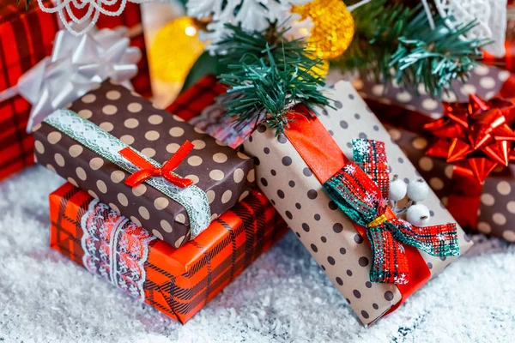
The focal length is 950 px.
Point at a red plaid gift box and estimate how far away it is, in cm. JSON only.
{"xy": [154, 255], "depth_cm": 67.0}
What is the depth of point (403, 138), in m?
0.766
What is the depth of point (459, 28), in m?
0.758
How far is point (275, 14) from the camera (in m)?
0.711
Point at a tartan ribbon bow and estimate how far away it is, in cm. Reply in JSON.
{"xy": [380, 218], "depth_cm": 66.9}
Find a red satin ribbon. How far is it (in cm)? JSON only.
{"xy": [326, 168], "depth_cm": 68.4}
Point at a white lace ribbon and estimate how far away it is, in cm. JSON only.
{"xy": [114, 156], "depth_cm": 68.5}
